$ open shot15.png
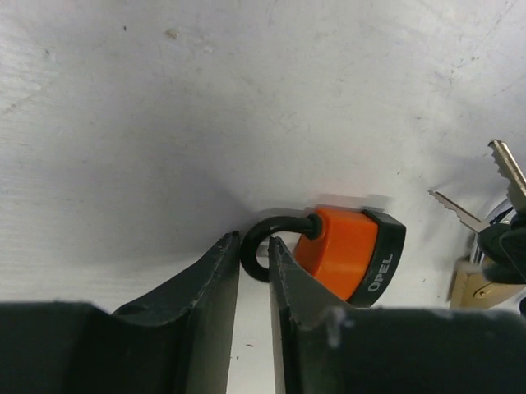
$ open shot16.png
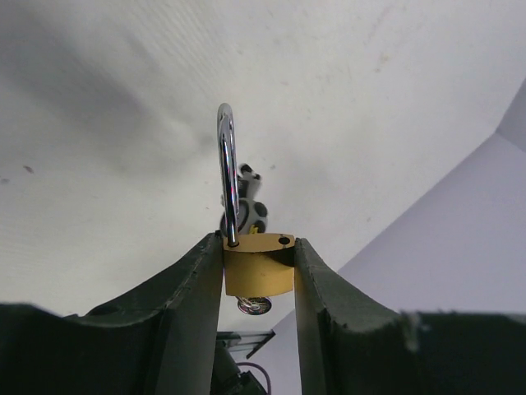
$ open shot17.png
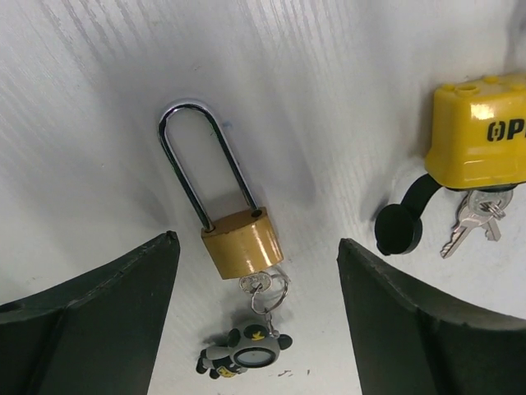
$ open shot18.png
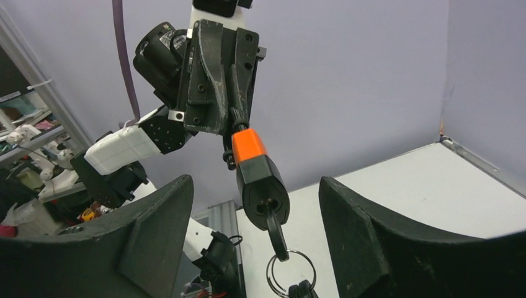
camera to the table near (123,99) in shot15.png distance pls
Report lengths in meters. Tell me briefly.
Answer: 0.105 metres, roughly.
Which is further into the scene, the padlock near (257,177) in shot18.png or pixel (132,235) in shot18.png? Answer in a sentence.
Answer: The padlock near (257,177) in shot18.png is the farther one.
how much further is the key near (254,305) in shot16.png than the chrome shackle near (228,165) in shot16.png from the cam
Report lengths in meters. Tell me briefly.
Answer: Close to 0.032 metres.
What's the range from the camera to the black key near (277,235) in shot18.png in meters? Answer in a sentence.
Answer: That's 0.118 metres.
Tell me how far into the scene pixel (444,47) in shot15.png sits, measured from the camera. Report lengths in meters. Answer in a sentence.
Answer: I'd say 0.133 metres.
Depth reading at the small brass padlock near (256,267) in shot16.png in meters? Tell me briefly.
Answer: Around 0.143 metres.
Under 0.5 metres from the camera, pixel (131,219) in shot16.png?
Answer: Yep.
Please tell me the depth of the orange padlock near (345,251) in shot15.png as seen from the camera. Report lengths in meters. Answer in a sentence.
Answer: The orange padlock near (345,251) in shot15.png sits about 0.149 metres away.
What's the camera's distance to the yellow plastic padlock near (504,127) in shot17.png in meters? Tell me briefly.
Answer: Approximately 0.122 metres.
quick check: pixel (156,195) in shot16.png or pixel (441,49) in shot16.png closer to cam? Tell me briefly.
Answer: Pixel (156,195) in shot16.png.
